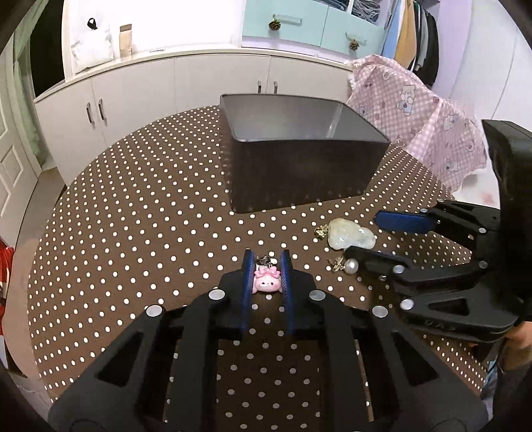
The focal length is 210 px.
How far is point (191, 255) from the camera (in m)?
0.134
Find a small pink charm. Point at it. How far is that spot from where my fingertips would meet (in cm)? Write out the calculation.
Where the fingertips would meet: pixel (266, 259), depth ≈ 13.1 cm
Small pink charm: pixel (266, 281), depth ≈ 12.2 cm
Ahead = object depth - fingertip depth = 12.2 - 13.1 = -0.9 cm
Right of the fingertips ≈ 0.0 cm
Down from the fingertips ≈ 1.2 cm
Distance = √(ahead² + right² + down²) = √((-0.9)² + 0.0² + 1.2²) = 1.5 cm
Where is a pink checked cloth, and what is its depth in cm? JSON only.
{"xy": [429, 126], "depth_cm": 50.3}
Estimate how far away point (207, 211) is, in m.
0.162
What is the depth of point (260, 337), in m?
0.104
